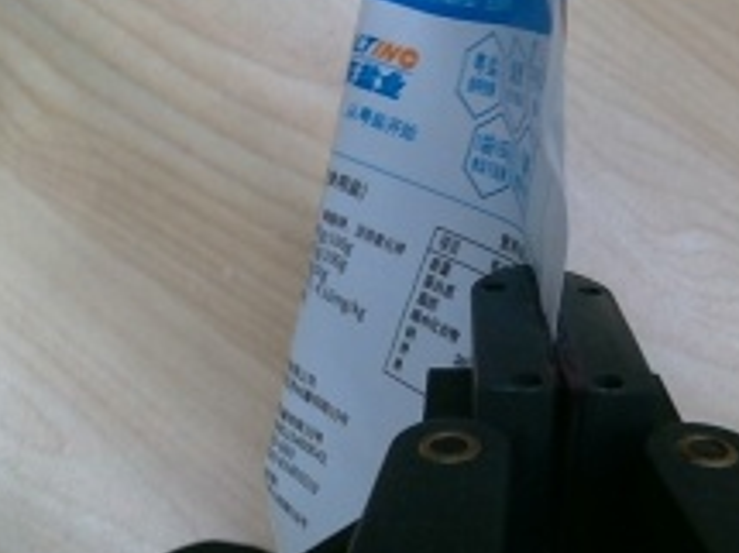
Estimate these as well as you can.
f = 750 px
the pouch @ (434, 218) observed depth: 14 cm
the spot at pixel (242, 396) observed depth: 20 cm
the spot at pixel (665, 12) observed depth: 22 cm
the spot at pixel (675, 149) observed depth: 22 cm
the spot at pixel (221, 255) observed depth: 21 cm
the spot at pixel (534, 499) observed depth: 8 cm
